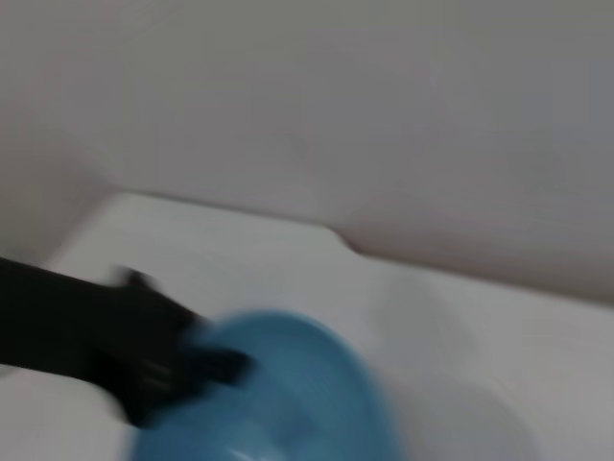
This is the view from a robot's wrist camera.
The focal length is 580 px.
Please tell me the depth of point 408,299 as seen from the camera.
47.7 centimetres.
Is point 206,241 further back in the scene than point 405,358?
Yes.
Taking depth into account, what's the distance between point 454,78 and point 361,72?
6.7 centimetres.
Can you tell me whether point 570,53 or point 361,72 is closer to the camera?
Point 570,53.
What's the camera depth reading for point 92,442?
50.9 centimetres.
